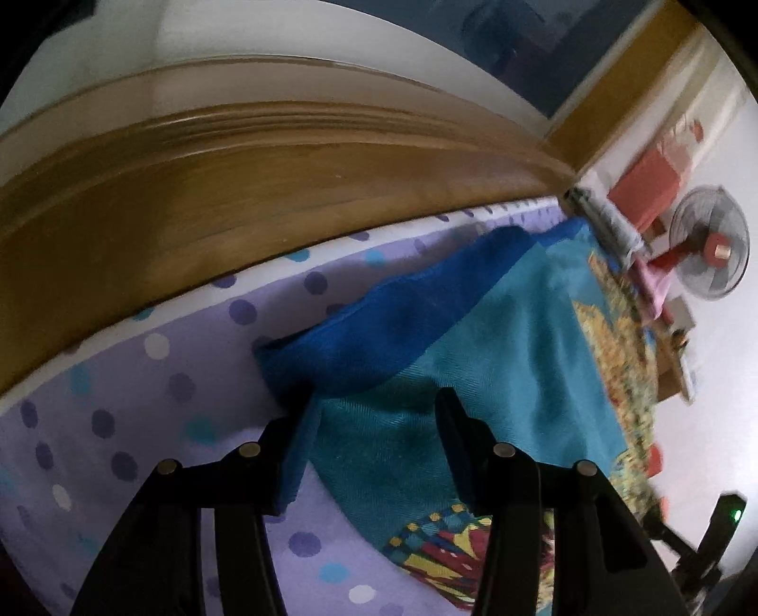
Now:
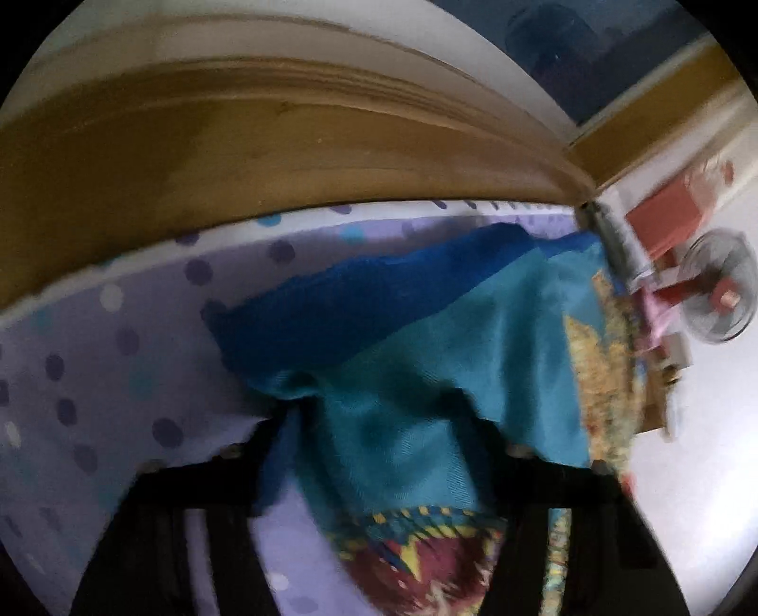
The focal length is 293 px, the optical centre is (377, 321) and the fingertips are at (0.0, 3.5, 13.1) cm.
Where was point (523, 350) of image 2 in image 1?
[543, 339]
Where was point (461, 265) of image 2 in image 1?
[475, 271]
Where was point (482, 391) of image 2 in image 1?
[515, 382]
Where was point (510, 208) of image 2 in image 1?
[502, 209]
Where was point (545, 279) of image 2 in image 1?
[550, 270]
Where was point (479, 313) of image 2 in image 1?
[501, 311]
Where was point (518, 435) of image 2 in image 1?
[554, 417]
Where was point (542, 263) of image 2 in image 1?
[544, 256]
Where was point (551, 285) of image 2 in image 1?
[555, 274]
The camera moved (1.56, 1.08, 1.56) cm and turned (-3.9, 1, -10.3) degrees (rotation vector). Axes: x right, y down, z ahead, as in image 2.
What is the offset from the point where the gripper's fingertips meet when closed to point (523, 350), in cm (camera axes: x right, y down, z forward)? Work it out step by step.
In image 1: (543, 339)
Lens distortion: too large to triangulate
Depth ≈ 16.7 cm
Right of the camera ≈ 9.1 cm
Down from the camera ≈ 1.9 cm
From the fingertips = (right, down, depth) - fingertips = (9.1, 1.9, 16.7) - (0.0, 3.5, 13.1) = (9.1, -1.6, 3.6) cm
Between the fingers? no
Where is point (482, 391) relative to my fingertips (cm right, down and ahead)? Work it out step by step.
In image 1: (515, 382)
Lens distortion: too large to triangulate
Depth ≈ 14.3 cm
Right of the camera ≈ 5.5 cm
Down from the camera ≈ 3.7 cm
From the fingertips = (right, down, depth) - fingertips = (5.5, 3.7, 14.3) - (0.0, 3.5, 13.1) = (5.5, 0.2, 1.2) cm
Between the fingers? no
